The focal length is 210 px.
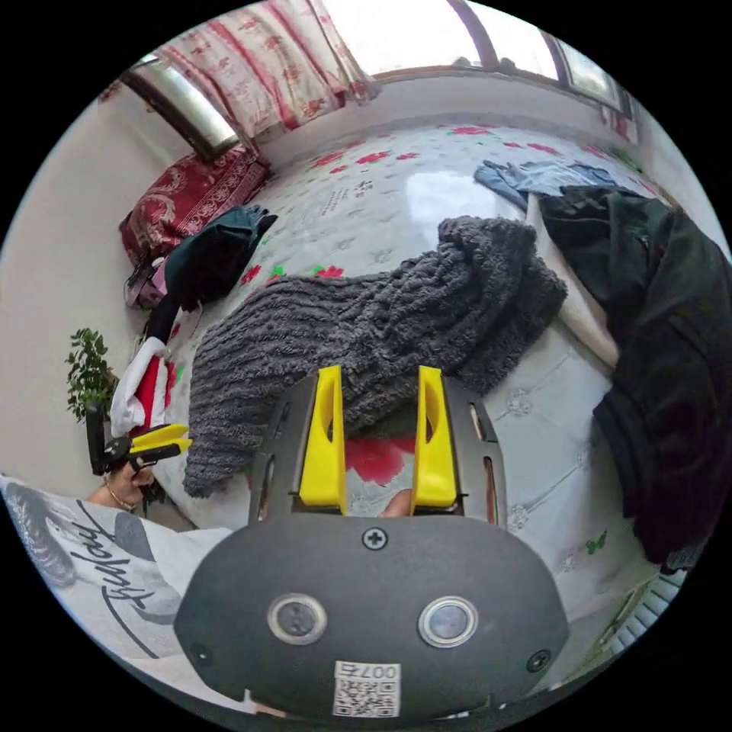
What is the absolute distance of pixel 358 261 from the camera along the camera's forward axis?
41.6 cm

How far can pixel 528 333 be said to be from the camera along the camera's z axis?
237 mm

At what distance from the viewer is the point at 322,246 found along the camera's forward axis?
19.14 inches

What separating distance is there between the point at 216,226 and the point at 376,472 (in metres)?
0.694

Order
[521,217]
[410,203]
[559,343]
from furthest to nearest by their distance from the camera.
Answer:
[410,203] → [521,217] → [559,343]

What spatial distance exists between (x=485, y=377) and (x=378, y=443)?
15.7 centimetres

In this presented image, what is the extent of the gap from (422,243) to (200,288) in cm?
68.5

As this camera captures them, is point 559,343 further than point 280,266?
No

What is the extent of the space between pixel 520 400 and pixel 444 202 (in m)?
0.483

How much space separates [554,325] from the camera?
0.770 feet

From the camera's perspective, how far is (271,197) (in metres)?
0.901

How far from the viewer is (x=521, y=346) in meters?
0.239

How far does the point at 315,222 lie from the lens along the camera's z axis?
562mm

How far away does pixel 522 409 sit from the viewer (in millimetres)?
224

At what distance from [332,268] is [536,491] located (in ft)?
1.737

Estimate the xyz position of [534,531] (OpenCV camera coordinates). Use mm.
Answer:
(199, 187, 168)

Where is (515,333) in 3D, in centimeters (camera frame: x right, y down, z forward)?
(18.9, -5.4, 23.5)

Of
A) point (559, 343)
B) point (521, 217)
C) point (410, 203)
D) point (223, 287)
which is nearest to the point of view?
point (559, 343)

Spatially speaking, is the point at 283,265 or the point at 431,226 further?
the point at 283,265

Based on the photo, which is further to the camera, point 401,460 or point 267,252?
point 267,252

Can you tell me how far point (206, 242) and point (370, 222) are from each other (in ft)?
1.514

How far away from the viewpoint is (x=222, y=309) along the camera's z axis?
0.584 metres

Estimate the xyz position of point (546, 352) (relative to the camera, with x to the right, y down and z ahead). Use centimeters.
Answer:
(24.2, -3.1, 23.2)
